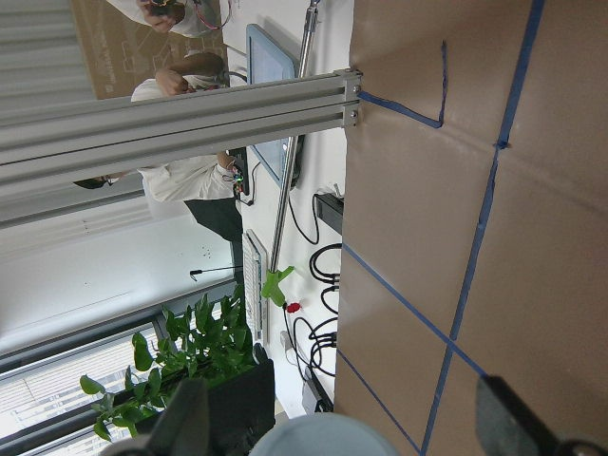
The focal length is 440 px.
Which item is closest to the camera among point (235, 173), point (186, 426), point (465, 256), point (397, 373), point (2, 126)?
point (186, 426)

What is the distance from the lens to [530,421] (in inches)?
4.47

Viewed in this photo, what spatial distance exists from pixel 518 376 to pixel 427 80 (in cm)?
31.5

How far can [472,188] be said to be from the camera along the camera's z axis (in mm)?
435

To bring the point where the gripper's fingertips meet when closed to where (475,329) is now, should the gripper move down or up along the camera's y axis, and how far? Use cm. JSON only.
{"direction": "down", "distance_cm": 5.3}

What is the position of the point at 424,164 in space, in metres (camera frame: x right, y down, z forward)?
(0.130, -0.069, 0.485)

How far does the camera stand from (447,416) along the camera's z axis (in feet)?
1.887

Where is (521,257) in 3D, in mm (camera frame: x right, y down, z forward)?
(197, 27, 405)

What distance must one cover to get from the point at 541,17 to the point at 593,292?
0.713ft

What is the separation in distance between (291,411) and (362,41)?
4.246 feet

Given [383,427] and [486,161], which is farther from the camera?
[383,427]

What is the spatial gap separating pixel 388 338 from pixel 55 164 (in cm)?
48.6

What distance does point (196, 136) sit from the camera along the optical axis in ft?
1.527

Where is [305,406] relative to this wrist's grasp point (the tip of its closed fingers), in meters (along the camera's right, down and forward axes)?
(-0.013, 0.451, 1.100)

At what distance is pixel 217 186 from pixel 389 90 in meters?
1.127

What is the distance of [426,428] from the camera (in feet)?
2.070

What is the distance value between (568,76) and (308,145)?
1.903 ft

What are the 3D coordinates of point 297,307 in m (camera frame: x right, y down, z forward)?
(-0.021, 0.207, 1.152)

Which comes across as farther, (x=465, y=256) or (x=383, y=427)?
(x=383, y=427)

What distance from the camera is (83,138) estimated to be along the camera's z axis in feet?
1.355

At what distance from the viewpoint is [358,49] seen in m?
0.528

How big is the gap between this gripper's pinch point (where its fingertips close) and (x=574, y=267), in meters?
0.290

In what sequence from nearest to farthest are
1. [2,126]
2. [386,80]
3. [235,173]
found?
[2,126] → [386,80] → [235,173]

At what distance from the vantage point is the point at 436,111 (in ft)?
1.472

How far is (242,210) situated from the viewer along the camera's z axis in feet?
4.535

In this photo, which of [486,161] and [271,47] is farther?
[271,47]

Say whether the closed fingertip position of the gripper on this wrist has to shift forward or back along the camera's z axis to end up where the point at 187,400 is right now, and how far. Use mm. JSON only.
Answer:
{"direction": "back", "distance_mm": 31}
